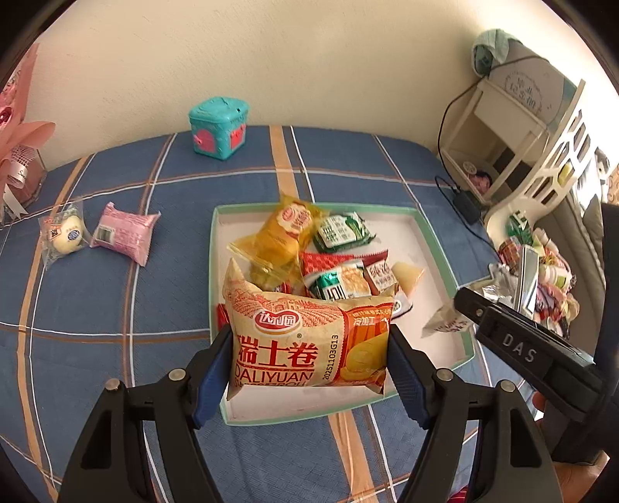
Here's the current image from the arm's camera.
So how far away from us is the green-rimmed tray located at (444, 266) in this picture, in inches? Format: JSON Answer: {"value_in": 11.5}
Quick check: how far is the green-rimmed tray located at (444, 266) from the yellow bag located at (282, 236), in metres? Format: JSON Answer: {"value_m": 0.230}
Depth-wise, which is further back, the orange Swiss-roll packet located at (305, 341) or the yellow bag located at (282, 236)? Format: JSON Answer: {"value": "yellow bag"}
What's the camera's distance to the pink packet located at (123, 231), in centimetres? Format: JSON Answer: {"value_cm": 21.4}
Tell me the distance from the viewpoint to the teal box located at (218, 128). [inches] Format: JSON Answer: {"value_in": 11.3}
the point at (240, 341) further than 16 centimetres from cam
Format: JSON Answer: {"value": false}
